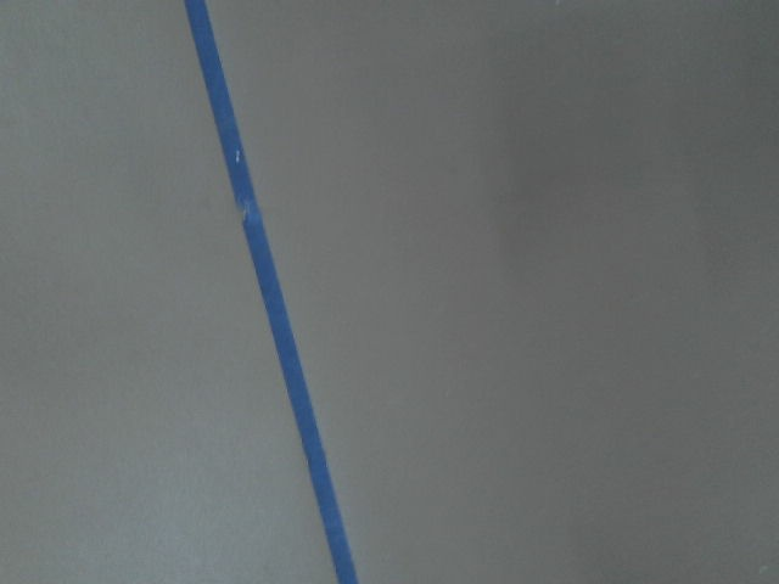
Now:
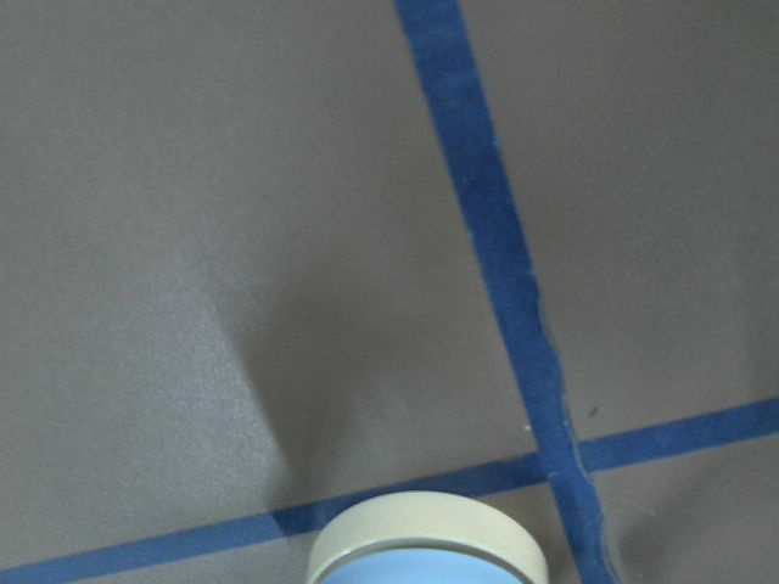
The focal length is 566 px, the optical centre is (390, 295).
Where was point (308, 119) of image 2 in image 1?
[280, 541]
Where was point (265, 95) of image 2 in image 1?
[266, 530]
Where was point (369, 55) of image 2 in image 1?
[307, 521]
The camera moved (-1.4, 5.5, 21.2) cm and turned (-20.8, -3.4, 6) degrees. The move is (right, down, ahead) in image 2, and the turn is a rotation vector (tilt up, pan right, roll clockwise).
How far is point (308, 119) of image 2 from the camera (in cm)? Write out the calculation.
In image 1: (280, 541)
Lens distortion: small
Corrected for the turn = (280, 541) rotated by (20.8, 3.4, -6) degrees = (336, 328)
Parallax in y = 328 - 119 = 209 px
Pixels from centre = 328 - 295 = 33 px
Depth = (focal length × move down - pixels from centre × move ahead) / parallax = (566 × 5.5 - 33 × 21.2) / 209 = (3113 - 699.6) / 209 = 2413.4 / 209 = 11.5 cm
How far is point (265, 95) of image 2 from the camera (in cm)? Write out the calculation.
In image 1: (266, 530)
Lens distortion: small
Corrected for the turn = (266, 530) rotated by (20.8, 3.4, -6) degrees = (322, 320)
Parallax in y = 320 - 95 = 225 px
Pixels from centre = 320 - 295 = 25 px
Depth = (focal length × move down - pixels from centre × move ahead) / parallax = (566 × 5.5 - 25 × 21.2) / 225 = (3113 - 530) / 225 = 2583 / 225 = 11.5 cm
